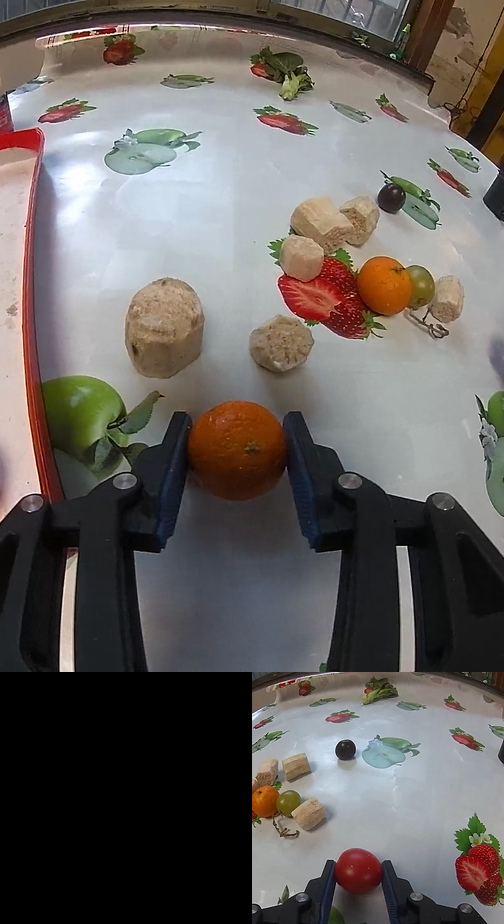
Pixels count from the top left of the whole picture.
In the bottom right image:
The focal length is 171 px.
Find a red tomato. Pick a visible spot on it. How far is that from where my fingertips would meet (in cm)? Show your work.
Where the fingertips would meet: pixel (358, 868), depth ≈ 12.9 cm
Red tomato: pixel (359, 870), depth ≈ 10.1 cm
Forward = object depth − fingertip depth = 10.1 − 12.9 = -2.8 cm
Right of the fingertips ≈ 0.0 cm
Down from the fingertips ≈ -0.6 cm
Total distance = √(forward² + right² + down²) = √((-2.8)² + 0.0² + (-0.6)²) = 2.9 cm
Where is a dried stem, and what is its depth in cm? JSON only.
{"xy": [283, 830], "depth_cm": 16.1}
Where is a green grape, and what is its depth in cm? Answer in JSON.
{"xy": [288, 802], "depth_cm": 15.8}
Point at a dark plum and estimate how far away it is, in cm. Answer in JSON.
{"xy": [345, 749], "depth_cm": 20.6}
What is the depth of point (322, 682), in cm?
45.5
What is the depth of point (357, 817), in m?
0.164
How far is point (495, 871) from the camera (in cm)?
11.6
